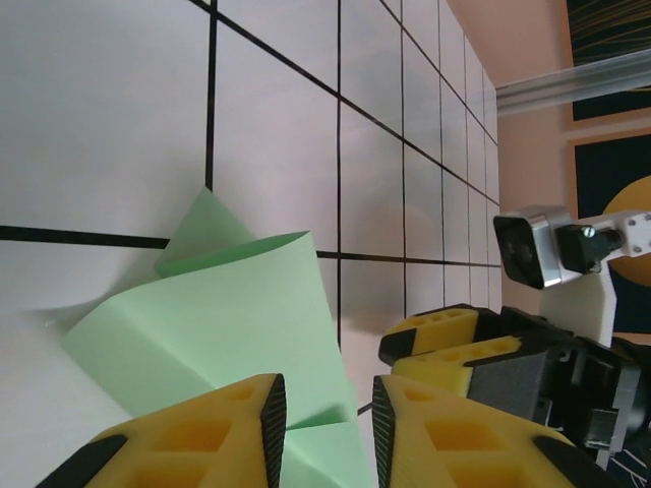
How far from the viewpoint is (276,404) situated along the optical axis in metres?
0.083

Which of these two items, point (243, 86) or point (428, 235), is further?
point (428, 235)

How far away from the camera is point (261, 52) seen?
195 mm

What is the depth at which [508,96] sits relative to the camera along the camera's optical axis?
2.329 feet

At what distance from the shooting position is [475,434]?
6.9 cm

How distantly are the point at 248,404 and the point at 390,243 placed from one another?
0.244 m

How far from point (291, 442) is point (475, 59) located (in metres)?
0.563

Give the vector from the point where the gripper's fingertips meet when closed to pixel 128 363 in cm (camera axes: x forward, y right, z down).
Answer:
(3.6, -6.5, 0.4)

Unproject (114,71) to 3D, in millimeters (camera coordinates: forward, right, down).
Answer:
(134, -70, -59)

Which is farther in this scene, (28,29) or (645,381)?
(645,381)

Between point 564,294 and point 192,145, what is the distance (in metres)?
0.204

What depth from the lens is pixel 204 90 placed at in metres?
0.165

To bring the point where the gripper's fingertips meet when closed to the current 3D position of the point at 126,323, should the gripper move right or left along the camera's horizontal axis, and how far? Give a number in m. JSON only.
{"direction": "left", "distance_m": 0.063}

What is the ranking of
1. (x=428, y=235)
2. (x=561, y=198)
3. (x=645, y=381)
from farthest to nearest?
(x=561, y=198)
(x=428, y=235)
(x=645, y=381)

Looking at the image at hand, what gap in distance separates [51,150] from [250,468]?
0.109 meters

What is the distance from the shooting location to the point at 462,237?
0.470m

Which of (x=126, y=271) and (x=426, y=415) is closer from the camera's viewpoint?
(x=426, y=415)

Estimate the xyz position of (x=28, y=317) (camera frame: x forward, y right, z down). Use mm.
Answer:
(111, -82, 20)

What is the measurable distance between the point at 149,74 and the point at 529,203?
0.690m

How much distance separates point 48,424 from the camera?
0.375 feet

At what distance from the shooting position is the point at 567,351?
18.4 centimetres

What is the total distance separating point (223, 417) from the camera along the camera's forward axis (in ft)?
0.230

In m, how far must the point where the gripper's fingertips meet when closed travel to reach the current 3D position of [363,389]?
0.183

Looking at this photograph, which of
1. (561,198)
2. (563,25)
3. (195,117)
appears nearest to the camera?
(195,117)

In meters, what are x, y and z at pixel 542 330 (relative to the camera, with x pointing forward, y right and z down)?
(0.200, 0.109, 0.042)

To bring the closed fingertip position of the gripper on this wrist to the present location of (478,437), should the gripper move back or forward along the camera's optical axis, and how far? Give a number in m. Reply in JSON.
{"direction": "back", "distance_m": 0.026}
